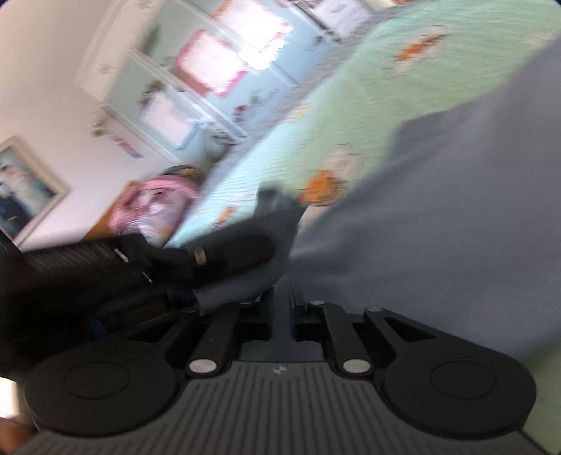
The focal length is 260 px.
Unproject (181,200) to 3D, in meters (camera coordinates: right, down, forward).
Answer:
(-0.641, -0.178, 1.568)

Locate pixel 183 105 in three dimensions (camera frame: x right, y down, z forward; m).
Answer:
(-0.997, -1.236, 2.295)

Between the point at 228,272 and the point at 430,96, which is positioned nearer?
the point at 228,272

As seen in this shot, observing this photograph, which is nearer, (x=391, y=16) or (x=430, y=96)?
(x=430, y=96)

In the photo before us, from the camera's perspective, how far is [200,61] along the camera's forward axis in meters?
2.005

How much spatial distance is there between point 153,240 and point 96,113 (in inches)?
81.15

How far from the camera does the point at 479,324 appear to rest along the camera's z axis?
0.098 m

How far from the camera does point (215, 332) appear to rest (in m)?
0.075

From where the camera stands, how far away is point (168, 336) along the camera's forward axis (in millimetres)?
69

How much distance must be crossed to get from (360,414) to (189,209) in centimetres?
172.1

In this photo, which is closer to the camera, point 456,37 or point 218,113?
point 456,37

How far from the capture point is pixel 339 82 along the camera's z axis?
0.616 metres

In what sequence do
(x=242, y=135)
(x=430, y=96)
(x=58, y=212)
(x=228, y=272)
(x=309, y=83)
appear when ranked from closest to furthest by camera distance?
1. (x=228, y=272)
2. (x=430, y=96)
3. (x=309, y=83)
4. (x=58, y=212)
5. (x=242, y=135)

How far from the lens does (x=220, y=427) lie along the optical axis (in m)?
0.039

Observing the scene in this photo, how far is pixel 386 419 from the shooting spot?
0.040 metres

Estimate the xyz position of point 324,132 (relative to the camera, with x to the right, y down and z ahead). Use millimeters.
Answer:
(78, -183, 470)

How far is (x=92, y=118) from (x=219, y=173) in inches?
77.65

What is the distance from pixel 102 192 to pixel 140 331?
2.346 m

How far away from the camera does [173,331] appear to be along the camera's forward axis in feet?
0.239

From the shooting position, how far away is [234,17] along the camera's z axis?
1.734m

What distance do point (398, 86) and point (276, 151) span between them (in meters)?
0.389

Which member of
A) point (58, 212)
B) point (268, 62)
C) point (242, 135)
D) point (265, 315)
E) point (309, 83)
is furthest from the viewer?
point (242, 135)

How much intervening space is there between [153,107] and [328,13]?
1.949 m
